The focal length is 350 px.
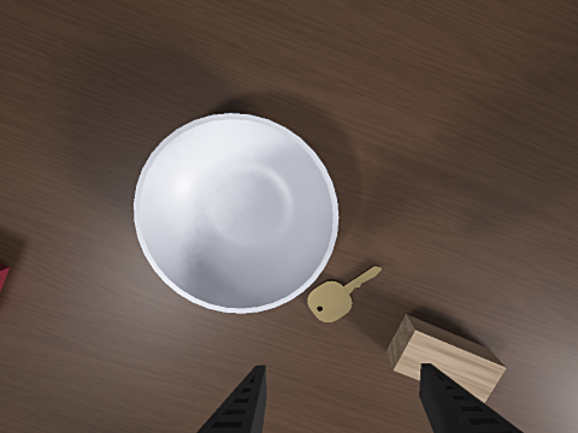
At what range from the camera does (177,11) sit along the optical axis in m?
0.206

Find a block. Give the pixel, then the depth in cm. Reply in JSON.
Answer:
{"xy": [446, 355], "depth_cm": 21.8}

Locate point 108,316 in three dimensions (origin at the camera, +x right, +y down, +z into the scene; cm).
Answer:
(-12.2, 6.9, 24.8)

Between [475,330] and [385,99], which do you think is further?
[475,330]

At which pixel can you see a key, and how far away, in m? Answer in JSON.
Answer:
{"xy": [336, 296], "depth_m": 0.233}

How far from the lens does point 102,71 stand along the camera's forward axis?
21.5cm

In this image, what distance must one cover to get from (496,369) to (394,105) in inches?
7.09

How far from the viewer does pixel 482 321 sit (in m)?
0.235

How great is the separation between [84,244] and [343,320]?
178 millimetres

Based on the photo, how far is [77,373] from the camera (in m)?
0.258

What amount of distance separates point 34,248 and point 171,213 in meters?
0.101

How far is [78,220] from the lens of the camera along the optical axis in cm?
23.5

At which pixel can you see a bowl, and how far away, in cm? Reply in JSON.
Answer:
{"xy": [236, 213], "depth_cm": 22.4}

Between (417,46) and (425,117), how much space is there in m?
0.041

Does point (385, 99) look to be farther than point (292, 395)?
No

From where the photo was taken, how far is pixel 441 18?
0.652 feet

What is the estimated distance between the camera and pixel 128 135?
222 mm

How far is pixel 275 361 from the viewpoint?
0.817 feet

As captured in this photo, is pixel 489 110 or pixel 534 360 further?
pixel 534 360

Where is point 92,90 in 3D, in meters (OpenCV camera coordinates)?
(-0.117, -0.075, 0.218)
